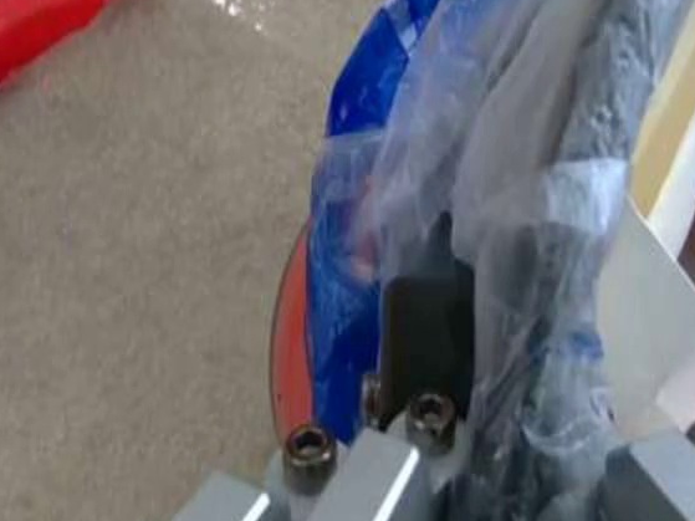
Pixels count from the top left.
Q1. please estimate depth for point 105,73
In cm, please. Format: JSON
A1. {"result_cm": 43.2}

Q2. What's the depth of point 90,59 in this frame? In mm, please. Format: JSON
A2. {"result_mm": 433}

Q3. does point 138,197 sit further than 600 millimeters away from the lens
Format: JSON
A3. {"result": false}

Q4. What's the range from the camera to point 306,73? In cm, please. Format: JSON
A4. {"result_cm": 47.9}

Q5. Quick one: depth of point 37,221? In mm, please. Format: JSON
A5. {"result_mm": 397}

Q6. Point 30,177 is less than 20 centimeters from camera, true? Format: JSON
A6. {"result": false}

